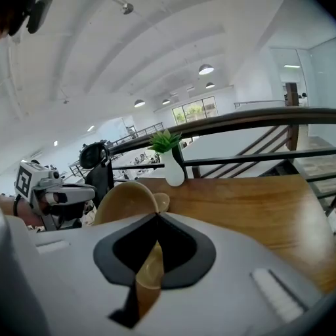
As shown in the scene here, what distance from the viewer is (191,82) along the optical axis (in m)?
4.794

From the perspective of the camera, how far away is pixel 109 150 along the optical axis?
86.4 centimetres

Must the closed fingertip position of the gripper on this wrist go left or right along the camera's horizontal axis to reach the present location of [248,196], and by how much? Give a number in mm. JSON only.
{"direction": "right", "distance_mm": 338}

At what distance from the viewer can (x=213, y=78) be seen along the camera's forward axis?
13.928 feet

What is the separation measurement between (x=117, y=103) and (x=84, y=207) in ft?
19.092

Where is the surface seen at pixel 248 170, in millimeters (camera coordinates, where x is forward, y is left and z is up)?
(1656, -1560, -54)

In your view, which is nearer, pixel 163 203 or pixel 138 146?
pixel 163 203

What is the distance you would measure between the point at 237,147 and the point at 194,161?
156.6cm

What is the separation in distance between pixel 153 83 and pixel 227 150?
514.4 cm

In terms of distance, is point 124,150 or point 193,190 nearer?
point 193,190

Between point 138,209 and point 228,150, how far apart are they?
202.8 centimetres

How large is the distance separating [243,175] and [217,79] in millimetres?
5873

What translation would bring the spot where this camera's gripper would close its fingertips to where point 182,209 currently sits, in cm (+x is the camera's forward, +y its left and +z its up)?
(28.8, -8.0, -12.2)

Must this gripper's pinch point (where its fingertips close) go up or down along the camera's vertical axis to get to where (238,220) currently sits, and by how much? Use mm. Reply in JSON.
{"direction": "down", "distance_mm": 123}

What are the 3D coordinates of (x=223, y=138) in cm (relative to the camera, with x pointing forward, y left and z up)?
(169.0, -103.1, 54.1)

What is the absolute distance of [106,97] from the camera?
353.3 centimetres

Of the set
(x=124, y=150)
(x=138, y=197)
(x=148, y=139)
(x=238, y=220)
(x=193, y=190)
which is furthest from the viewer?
(x=124, y=150)

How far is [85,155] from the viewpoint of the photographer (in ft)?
1.666

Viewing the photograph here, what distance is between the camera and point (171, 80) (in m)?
4.336

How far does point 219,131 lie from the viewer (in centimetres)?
43.4

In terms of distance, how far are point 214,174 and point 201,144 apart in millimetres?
726

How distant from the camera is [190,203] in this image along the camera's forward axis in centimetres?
41.0

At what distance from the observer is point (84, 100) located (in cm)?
282.6

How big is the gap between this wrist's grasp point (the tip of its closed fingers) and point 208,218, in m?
0.303

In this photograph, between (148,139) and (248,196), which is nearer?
(248,196)

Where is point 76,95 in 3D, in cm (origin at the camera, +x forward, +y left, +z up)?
(245.8, 364.8, 295.9)

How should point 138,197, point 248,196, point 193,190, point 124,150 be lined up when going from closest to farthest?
1. point 138,197
2. point 248,196
3. point 193,190
4. point 124,150
